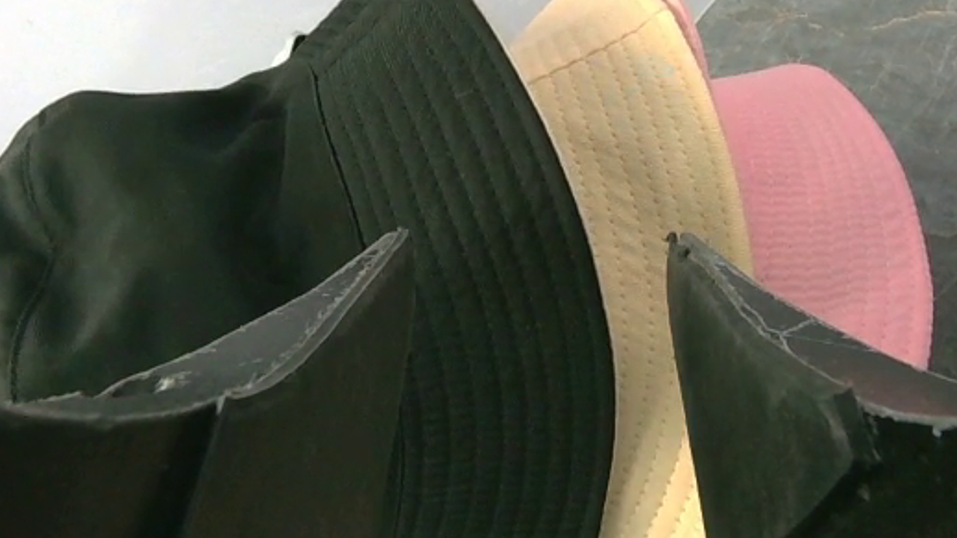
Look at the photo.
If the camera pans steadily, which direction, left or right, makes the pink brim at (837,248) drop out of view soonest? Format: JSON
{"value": "left"}

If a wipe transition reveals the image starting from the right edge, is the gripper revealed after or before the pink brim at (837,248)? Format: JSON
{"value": "after"}

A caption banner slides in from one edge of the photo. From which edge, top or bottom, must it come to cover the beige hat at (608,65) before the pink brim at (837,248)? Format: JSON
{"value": "top"}

